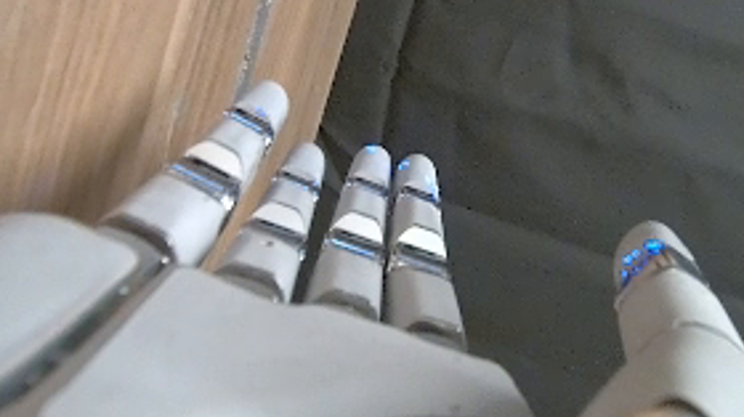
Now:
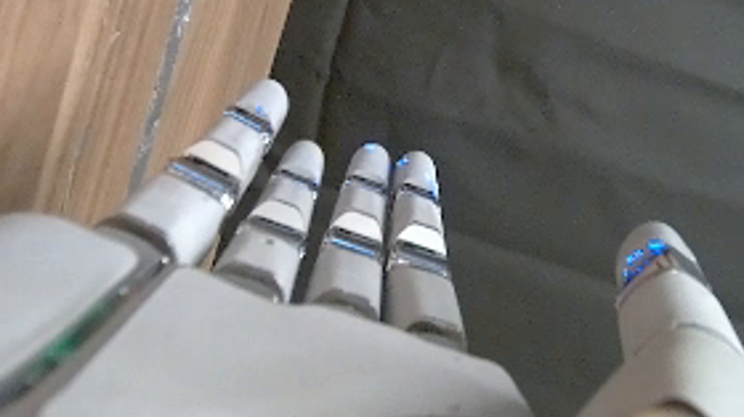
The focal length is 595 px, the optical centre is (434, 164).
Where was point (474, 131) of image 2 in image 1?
[546, 123]
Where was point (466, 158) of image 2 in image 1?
[536, 150]
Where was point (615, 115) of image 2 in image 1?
[697, 106]
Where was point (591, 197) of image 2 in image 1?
[671, 193]
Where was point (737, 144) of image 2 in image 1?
out of view
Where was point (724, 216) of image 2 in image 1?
out of view
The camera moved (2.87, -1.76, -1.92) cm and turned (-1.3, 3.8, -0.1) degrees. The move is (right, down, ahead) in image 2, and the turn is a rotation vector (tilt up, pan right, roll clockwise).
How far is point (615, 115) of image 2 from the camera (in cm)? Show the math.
In image 1: (697, 106)
Lens distortion: small
With the camera's turn undone = (697, 106) rotated by (1.3, -3.8, 0.1) degrees = (652, 94)
Parallax in x = 652 − 615 = 37 px
Pixels from centre = 652 − 434 = 218 px
Depth = (focal length × move right − pixels from centre × move ahead) ÷ parallax = (595 × 2.87 − 218 × (-1.92)) ÷ 37 = (1707.65 − (-418.56)) ÷ 37 = 2126.21 ÷ 37 = 57.5 cm
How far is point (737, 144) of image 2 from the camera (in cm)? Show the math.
In image 1: out of view, so can't triangulate
Depth ≈ 58.2 cm
